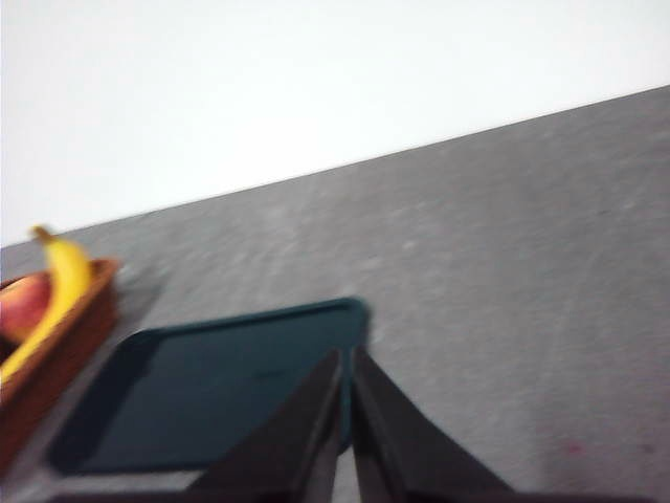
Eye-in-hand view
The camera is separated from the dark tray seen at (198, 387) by 40.7 centimetres.
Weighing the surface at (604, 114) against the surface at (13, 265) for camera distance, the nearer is the surface at (604, 114).
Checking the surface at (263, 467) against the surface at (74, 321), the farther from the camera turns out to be the surface at (74, 321).
